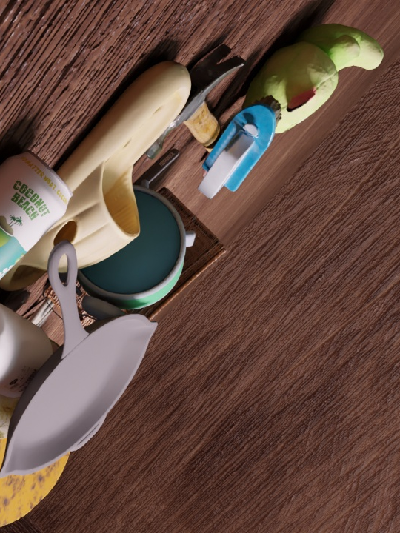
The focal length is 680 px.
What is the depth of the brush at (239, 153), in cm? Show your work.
Edge pixels: (274, 99), (204, 195)
Real span across the line of sight ~ 14.6 cm
Span in pixels = sqrt((274 - 204)**2 + (195 - 99)**2) = 119 px
Depth = focal length * real span / span in pixels = 680 * 14.6 / 119 = 83.4 cm
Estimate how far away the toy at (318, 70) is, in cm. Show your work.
Edge pixels: (244, 108), (355, 28)
Real span across the line of sight ~ 17.9 cm
Span in pixels = sqrt((355 - 244)**2 + (108 - 28)**2) = 137 px
Depth = focal length * real span / span in pixels = 680 * 17.9 / 137 = 88.8 cm
